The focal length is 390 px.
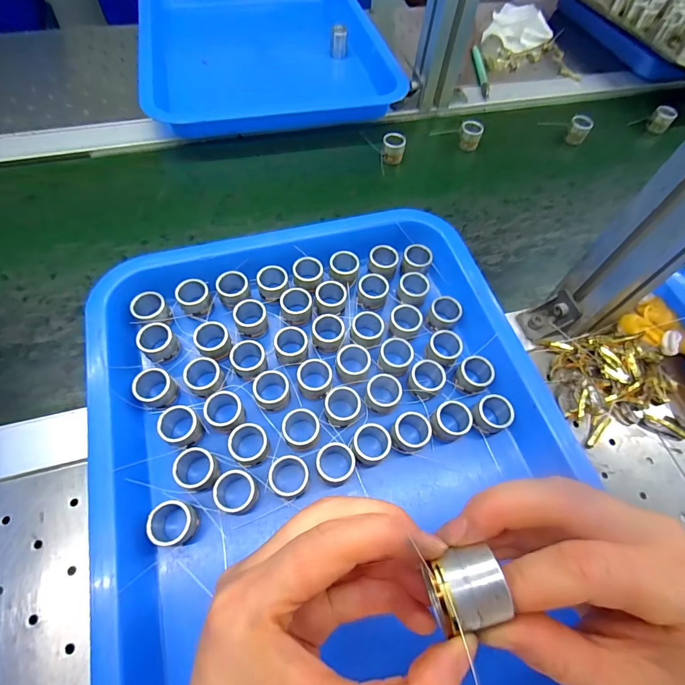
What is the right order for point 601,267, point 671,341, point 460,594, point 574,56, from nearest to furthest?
point 460,594, point 601,267, point 671,341, point 574,56

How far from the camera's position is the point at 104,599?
0.200m

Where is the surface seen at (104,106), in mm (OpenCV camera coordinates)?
(-276, -274, 451)

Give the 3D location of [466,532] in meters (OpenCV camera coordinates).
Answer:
(0.045, 0.068, 0.140)

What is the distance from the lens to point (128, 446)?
251 millimetres

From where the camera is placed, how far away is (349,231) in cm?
33.5

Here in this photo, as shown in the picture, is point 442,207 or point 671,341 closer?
point 671,341

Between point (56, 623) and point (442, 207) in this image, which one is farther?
point (442, 207)

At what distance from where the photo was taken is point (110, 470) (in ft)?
0.755

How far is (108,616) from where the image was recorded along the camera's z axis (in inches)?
7.77

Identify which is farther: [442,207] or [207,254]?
[442,207]

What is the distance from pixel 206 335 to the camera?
30.1 cm

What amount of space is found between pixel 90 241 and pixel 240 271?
15.9cm

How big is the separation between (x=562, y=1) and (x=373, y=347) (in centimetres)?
72.7

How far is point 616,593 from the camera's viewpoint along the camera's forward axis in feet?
0.396

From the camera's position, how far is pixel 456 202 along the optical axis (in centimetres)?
41.7

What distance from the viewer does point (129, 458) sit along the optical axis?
24.7cm

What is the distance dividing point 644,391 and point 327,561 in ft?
0.996

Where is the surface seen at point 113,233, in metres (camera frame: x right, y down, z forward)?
(-0.216, -0.103, 0.366)

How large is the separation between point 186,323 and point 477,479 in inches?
9.81

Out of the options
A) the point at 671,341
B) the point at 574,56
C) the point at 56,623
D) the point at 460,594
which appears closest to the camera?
the point at 460,594

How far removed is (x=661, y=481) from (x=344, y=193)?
36.9 centimetres

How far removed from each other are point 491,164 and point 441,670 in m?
0.483
